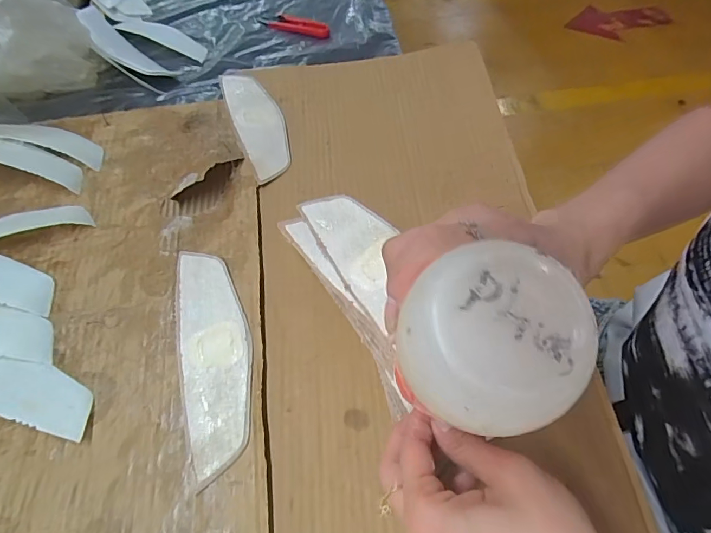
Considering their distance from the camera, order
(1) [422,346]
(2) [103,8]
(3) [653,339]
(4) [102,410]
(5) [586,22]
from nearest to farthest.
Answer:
(1) [422,346] → (3) [653,339] → (4) [102,410] → (2) [103,8] → (5) [586,22]

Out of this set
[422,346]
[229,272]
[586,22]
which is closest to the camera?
[422,346]

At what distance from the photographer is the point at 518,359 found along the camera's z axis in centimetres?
13.6

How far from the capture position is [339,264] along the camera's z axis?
29.7 centimetres

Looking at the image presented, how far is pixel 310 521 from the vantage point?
0.261 meters

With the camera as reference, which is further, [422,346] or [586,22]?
[586,22]

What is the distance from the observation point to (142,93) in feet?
1.596

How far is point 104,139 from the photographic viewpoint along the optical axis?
448 mm

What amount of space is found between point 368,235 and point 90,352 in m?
0.222

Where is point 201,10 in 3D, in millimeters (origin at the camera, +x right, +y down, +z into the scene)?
(-207, -343, 585)

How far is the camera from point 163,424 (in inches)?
11.50

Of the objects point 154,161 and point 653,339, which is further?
point 154,161

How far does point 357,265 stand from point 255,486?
0.152 metres

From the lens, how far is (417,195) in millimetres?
394

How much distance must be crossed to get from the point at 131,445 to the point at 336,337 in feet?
0.501

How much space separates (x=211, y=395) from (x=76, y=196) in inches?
9.69

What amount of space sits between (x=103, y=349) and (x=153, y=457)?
0.093 meters

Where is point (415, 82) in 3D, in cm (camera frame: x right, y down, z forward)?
(6.4, -19.6, 46.6)

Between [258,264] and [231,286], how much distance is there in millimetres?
28

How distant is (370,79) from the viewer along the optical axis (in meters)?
0.475

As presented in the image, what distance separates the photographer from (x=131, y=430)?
0.292 meters

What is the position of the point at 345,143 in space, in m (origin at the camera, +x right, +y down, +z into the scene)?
(-0.010, -0.122, 0.435)
